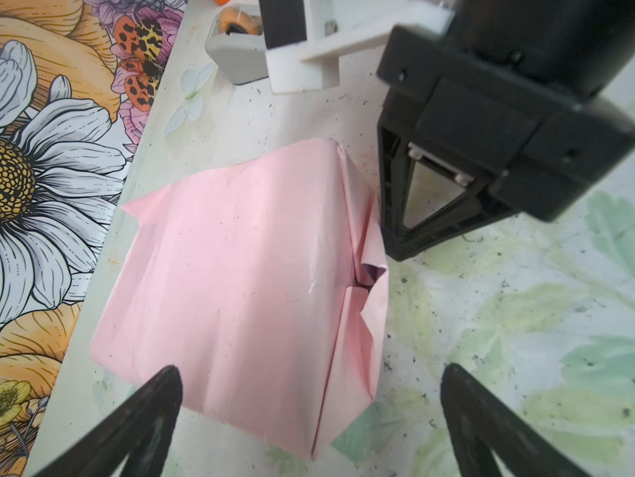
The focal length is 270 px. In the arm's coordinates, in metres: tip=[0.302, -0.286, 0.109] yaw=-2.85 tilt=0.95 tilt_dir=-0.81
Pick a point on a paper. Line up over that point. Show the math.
Paper: pixel (229, 288)
Where the gripper would land: (390, 360)
Offset right in the image: about -0.063 m
Offset up in the image: about 0.039 m
Image right, in the arm's axes = (cos(yaw), sin(yaw)) = (cos(-2.85), sin(-2.85)) = (-0.958, -0.287)
Image up, in the arm's axes = (-sin(yaw), cos(yaw)) = (0.287, -0.958)
Move = offset right * image right + offset up * image up = -0.063 * (-0.958, -0.287) + 0.039 * (0.287, -0.958) = (0.072, -0.019) m
Goal = tip + move = (0.302, -0.286) + (0.072, -0.019) = (0.374, -0.305) m
Distance to move = sqrt(0.072^2 + (-0.019)^2) = 0.074 m
Lined up already (within 0.02 m)? 0.074 >= 0.02, so no
